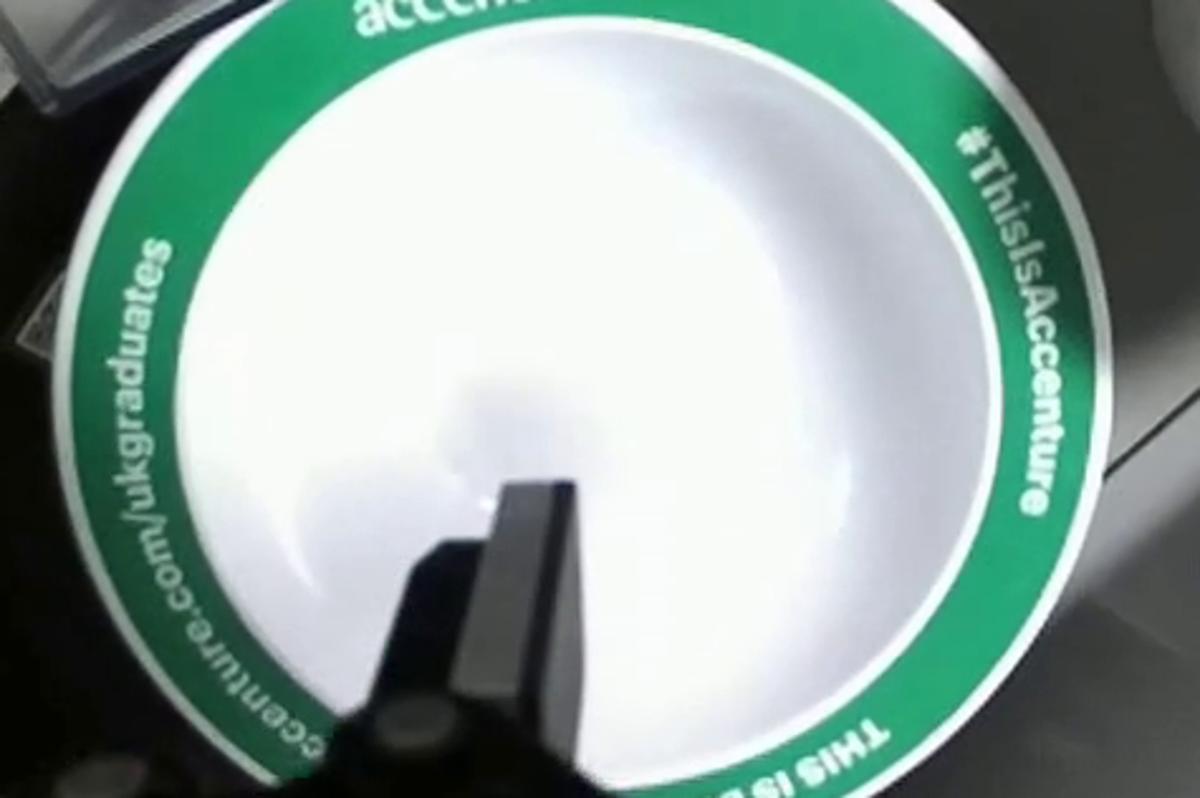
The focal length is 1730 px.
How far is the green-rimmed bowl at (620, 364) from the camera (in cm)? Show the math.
Actual size: about 16.3 cm
Edges: (63, 288), (1108, 406)
Apparent size = sqrt((1108 - 63)^2 + (406 - 288)^2) = 1052 px
Distance from the camera = focal length * actual size / apparent size = 1730 * 16.3 / 1052 = 26.8 cm
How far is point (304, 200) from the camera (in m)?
0.260
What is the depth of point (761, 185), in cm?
27.6
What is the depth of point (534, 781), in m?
0.107
